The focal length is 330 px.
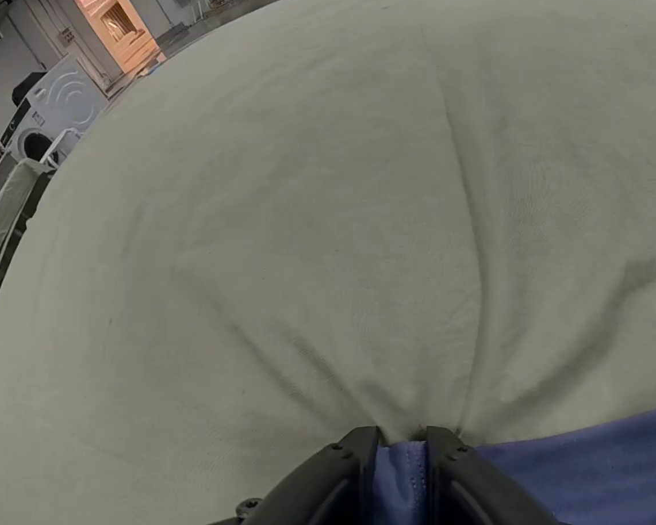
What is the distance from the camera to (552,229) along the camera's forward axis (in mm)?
98

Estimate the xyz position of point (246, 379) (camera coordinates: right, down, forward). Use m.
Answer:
(-0.032, 0.043, 0.117)

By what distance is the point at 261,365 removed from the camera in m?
0.117

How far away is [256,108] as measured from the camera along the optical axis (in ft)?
0.769

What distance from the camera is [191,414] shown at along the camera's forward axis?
12.0 centimetres

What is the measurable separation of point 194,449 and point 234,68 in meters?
0.371

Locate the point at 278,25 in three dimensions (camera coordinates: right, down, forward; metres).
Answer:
(-0.090, -0.334, 0.392)

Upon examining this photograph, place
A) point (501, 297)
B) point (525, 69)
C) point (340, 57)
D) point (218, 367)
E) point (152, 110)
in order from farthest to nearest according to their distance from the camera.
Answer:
point (152, 110)
point (340, 57)
point (525, 69)
point (218, 367)
point (501, 297)

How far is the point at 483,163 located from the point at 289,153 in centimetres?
10.5

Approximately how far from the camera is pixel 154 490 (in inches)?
4.32

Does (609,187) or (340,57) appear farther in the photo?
(340,57)

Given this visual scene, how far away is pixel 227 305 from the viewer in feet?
0.456

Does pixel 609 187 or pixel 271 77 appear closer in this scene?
pixel 609 187

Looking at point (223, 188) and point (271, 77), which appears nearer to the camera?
point (223, 188)

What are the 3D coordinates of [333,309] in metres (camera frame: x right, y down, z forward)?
(0.002, 0.016, 0.116)

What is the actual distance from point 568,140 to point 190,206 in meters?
0.210

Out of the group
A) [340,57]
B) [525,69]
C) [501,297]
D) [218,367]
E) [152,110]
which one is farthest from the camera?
[152,110]

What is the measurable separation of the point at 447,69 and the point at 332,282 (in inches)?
6.24

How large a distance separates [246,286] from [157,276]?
0.236 ft

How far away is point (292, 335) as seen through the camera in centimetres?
11.7

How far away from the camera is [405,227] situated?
0.122 meters

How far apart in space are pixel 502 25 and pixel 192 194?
268mm

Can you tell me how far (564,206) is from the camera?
0.329 feet
